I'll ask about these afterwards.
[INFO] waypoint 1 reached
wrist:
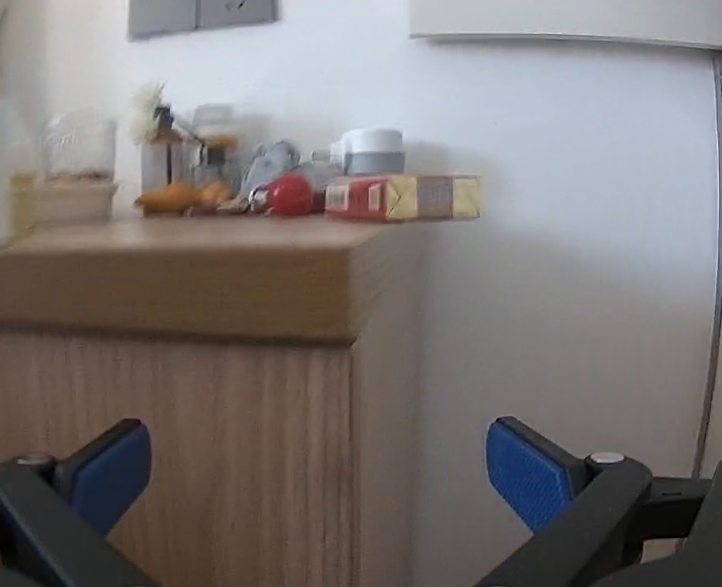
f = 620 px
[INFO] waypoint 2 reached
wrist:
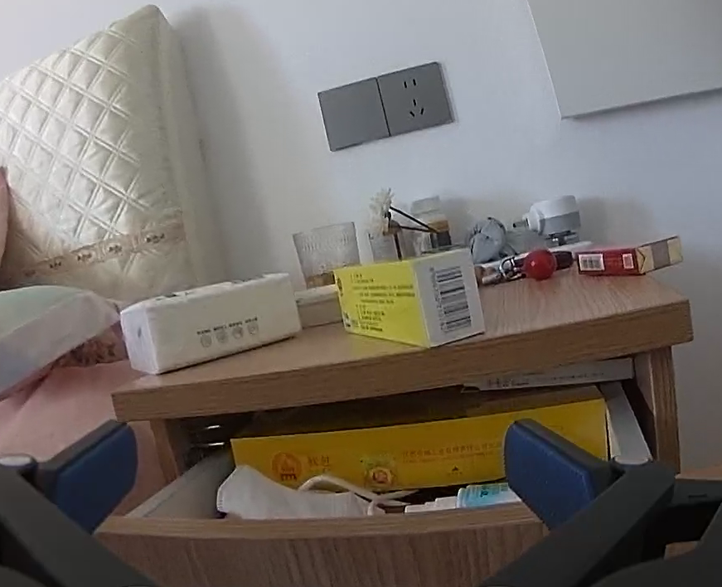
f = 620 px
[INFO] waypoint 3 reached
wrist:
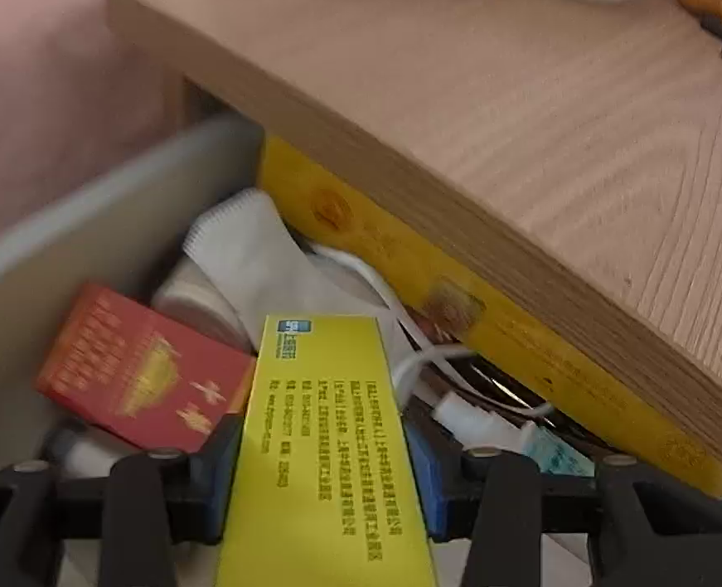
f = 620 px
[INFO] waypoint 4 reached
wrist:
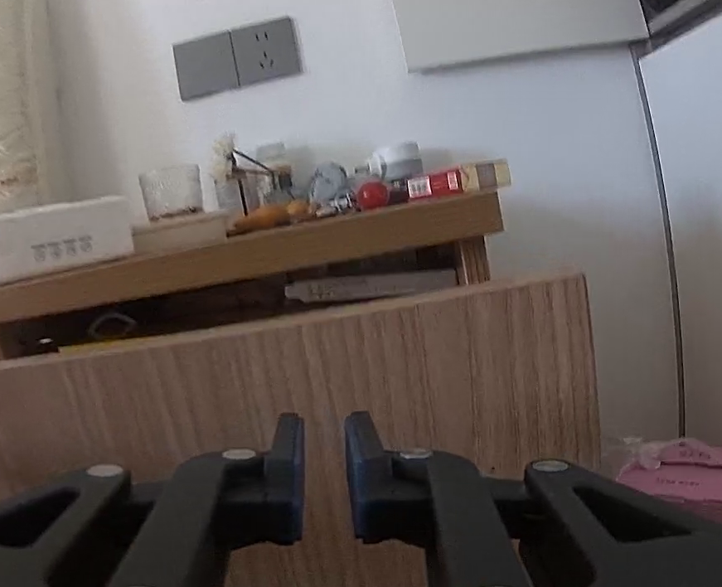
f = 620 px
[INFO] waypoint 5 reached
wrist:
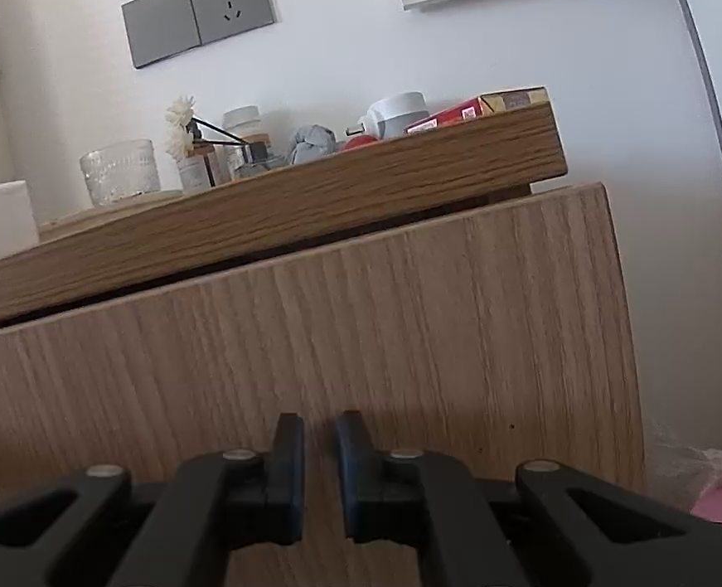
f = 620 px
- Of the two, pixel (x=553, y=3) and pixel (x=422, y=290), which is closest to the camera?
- pixel (x=422, y=290)
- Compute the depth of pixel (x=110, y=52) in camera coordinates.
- approx. 26.0 inches
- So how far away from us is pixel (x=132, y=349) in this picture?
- approx. 6.0 inches
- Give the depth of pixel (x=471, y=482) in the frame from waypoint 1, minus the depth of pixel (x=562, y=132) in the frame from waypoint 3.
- 17.7 inches
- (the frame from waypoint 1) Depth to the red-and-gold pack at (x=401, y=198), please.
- approx. 11.4 inches
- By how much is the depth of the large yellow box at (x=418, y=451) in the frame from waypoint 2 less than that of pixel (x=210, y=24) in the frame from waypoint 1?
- 7.4 inches
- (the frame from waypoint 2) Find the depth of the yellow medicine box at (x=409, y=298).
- approx. 14.6 inches
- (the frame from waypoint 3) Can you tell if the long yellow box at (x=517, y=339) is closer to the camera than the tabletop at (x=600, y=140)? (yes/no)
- no
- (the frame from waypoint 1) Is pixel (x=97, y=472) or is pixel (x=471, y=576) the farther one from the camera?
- pixel (x=471, y=576)
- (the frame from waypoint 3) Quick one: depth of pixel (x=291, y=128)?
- approx. 8.3 inches
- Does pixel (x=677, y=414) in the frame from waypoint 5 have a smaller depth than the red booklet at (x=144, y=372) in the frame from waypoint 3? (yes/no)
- no
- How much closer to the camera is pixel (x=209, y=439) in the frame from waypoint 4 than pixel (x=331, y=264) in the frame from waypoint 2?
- 21.5 inches
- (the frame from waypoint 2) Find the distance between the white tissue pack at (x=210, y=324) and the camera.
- approx. 19.5 inches
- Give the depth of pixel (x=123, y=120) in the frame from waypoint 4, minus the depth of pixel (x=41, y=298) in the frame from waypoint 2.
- 9.5 inches
